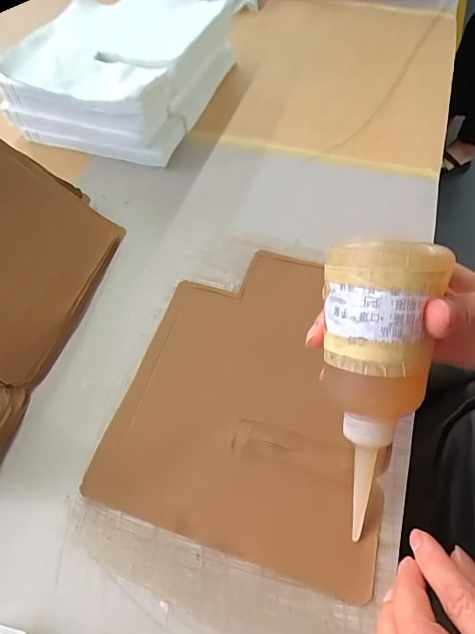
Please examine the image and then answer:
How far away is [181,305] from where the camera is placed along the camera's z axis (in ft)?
1.187

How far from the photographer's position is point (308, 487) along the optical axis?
279 millimetres

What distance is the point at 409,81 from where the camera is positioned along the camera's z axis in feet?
2.495

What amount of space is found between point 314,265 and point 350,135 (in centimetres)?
57.3

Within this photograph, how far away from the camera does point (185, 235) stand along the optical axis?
407 millimetres

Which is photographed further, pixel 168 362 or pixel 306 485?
pixel 168 362

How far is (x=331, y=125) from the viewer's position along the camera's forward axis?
0.814m

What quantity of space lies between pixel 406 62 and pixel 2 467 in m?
0.798

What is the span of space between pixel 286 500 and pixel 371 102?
75.6cm

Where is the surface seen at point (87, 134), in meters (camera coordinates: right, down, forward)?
(-0.158, -0.191, 0.450)

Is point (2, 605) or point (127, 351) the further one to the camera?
point (127, 351)

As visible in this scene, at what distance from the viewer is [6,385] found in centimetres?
30.6

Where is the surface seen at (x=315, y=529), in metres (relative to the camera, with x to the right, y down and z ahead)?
(0.050, 0.136, 0.265)

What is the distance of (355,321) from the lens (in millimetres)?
221

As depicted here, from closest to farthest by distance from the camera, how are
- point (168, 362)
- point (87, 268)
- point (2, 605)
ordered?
point (2, 605), point (168, 362), point (87, 268)

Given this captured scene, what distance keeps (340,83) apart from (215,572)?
753 mm

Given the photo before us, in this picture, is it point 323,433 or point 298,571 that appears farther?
point 323,433

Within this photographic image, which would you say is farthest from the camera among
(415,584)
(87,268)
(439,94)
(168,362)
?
(439,94)

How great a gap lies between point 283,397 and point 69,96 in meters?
0.357

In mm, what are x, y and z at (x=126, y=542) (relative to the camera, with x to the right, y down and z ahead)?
(-71, 144, 262)

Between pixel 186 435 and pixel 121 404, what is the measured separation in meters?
0.056

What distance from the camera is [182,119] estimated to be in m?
0.477

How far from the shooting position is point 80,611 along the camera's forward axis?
0.794 ft
